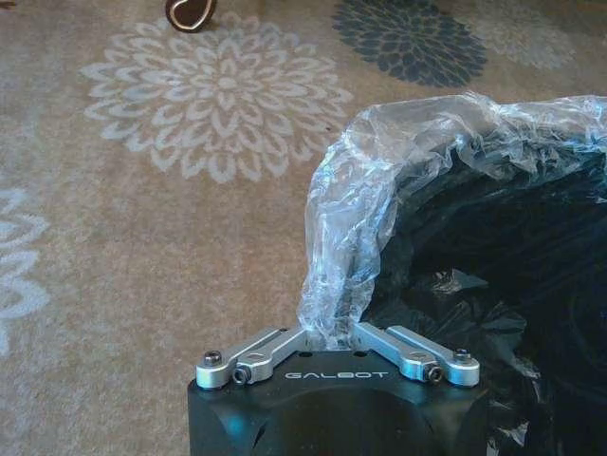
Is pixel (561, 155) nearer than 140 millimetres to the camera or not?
no
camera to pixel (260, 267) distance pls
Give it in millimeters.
approximately 487 millimetres
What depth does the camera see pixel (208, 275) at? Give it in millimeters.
approximately 467 millimetres
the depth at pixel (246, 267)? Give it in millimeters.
approximately 483 millimetres
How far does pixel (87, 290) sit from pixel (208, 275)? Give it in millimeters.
approximately 136 millimetres
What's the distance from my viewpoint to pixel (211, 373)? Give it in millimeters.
approximately 123 millimetres
